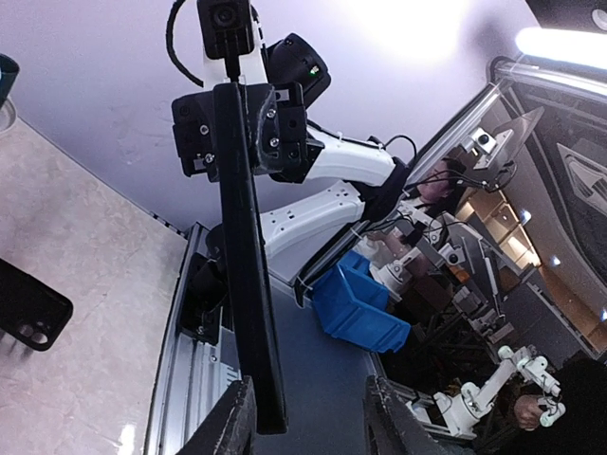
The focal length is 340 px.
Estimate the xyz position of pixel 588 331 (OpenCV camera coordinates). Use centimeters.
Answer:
(407.8, 148.2, 343.3)

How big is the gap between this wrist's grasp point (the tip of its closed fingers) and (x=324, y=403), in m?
0.530

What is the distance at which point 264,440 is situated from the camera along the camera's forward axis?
0.391 metres

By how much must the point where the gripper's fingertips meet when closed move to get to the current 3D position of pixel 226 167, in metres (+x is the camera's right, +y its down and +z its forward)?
(-0.031, -0.074, 0.031)

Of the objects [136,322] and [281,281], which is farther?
[281,281]

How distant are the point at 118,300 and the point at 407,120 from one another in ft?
2.093

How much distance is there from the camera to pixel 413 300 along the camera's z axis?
108.00 inches

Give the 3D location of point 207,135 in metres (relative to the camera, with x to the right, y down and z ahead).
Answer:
(-0.071, -0.068, 0.232)

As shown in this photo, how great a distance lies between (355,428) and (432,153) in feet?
1.942

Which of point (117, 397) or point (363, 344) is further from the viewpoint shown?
point (363, 344)

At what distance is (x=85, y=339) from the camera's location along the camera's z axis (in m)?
0.316

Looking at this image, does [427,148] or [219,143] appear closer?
[219,143]

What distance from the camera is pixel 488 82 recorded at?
64.3cm

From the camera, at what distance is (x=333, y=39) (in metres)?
0.572

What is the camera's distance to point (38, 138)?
46.9 centimetres

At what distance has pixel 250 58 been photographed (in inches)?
8.79

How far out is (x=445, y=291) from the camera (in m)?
2.711

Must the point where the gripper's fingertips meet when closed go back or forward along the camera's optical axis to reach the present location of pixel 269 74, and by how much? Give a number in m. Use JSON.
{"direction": "forward", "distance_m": 0.208}

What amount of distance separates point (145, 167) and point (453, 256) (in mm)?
742

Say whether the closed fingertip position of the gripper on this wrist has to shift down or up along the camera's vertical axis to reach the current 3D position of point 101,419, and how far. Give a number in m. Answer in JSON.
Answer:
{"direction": "down", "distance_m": 0.145}

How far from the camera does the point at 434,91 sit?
0.647m

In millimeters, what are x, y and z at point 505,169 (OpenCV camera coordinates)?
(372, -109, 537)

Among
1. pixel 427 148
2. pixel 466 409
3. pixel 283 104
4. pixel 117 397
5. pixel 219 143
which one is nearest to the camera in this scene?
pixel 219 143

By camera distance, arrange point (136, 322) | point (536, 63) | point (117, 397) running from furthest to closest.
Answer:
point (536, 63), point (136, 322), point (117, 397)

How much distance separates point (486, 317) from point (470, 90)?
9.481 ft

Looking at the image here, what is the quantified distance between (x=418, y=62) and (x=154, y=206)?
0.640 meters

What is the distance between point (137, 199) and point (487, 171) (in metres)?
0.755
